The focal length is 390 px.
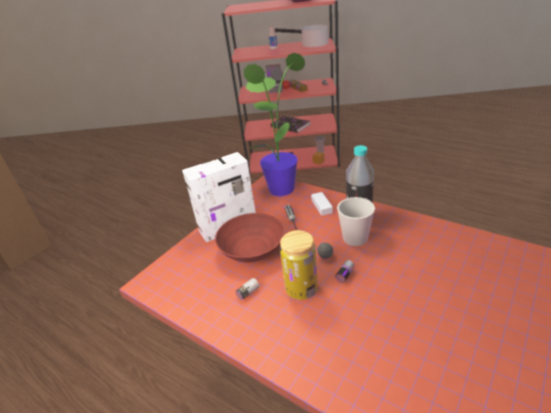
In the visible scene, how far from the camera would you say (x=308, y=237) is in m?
0.799

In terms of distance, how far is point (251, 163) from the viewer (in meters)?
2.854

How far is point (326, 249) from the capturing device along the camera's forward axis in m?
0.924

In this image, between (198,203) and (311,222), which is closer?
(198,203)

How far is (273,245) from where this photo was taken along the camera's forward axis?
99.3 cm

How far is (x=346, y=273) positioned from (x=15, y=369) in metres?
1.535

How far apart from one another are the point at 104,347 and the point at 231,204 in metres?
1.070

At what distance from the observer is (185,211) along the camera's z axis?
2451mm

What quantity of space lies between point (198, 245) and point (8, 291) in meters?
1.555

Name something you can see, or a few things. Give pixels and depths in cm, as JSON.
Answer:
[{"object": "box", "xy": [219, 192], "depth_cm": 99.4}, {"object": "jar", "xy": [299, 265], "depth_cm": 78.5}, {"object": "battery", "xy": [247, 288], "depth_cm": 86.3}, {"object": "block", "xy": [321, 204], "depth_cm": 110.2}]

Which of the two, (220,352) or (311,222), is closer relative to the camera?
(220,352)

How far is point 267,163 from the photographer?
1166 mm

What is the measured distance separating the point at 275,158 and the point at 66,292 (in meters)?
1.433

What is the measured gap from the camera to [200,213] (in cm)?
99.7

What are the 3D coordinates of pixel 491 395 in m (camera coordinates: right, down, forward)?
(0.357, 0.312, 0.642)

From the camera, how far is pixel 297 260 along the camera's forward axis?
0.778 metres

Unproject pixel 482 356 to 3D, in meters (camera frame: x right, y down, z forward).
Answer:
(0.373, 0.270, 0.700)

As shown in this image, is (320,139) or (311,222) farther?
(320,139)
